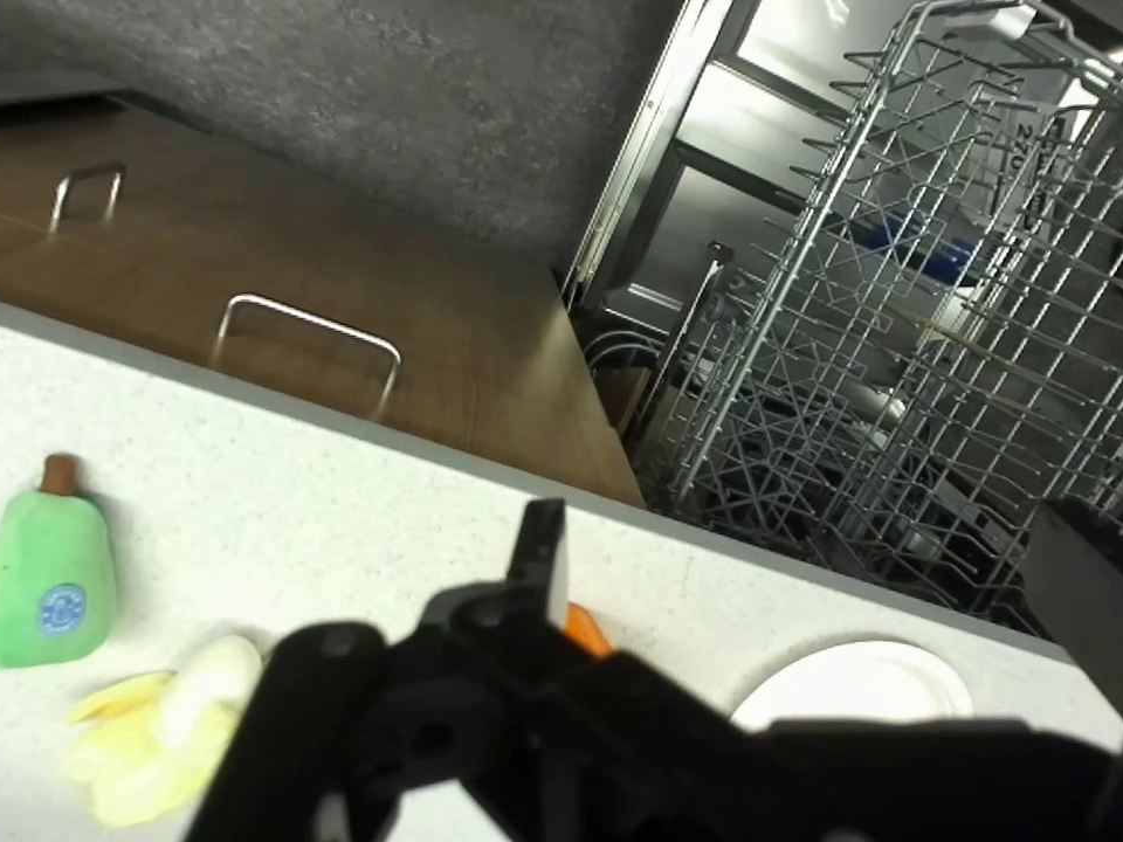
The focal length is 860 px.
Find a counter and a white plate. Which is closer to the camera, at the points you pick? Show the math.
Counter: pixel (283, 515), depth ≈ 45.4 cm
White plate: pixel (858, 682), depth ≈ 55.9 cm
Depths: 45.4 < 55.9
Closer to the camera: counter
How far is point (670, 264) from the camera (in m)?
1.163
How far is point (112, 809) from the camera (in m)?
0.450
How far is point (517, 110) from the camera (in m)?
1.246
